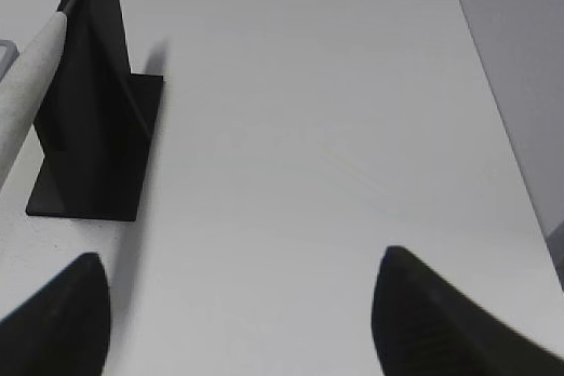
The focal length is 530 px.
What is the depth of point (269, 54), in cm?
50.7
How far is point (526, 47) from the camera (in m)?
0.446
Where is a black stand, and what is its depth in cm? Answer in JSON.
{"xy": [95, 117], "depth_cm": 36.3}
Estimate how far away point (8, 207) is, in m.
0.386
